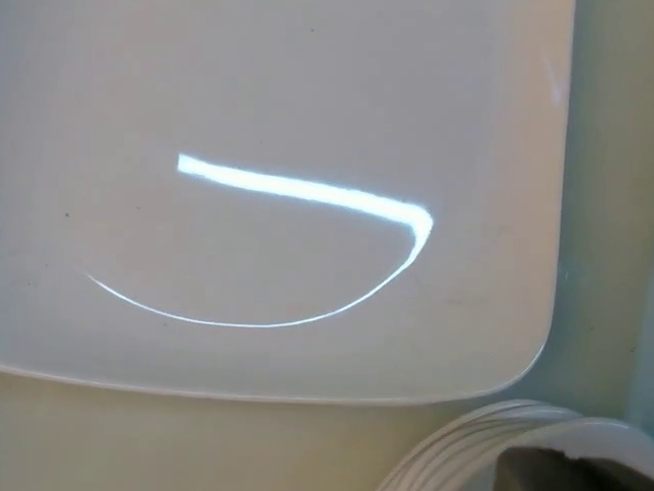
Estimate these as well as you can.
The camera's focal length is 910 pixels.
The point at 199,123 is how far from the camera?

Depth: 31.1cm.

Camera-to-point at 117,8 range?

Maybe 30.1cm.

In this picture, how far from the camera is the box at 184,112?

I'd need a view that shows the box, and this one doesn't.

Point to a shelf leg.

I don't see any shelf leg in this image.

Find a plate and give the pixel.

221,151

